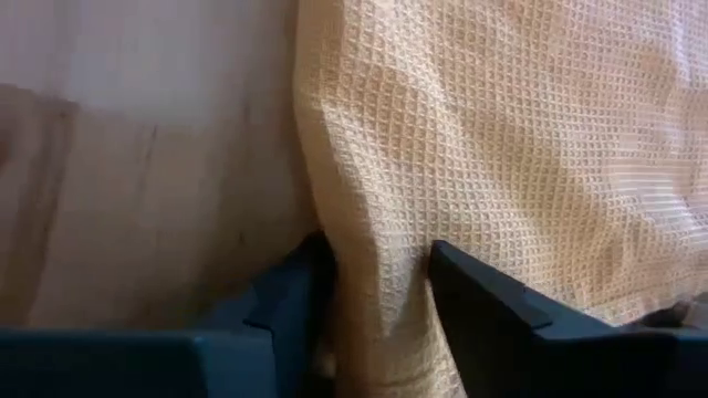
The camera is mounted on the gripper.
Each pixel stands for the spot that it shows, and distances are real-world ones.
The vector from the spot at column 324, row 66 to the spot at column 455, row 82 has a length of 4.4cm.
From the lens, the spot at column 349, row 326 is about 9.3cm away.
Along the camera's viewing axis, the spot at column 621, row 314 is 15.0cm out.
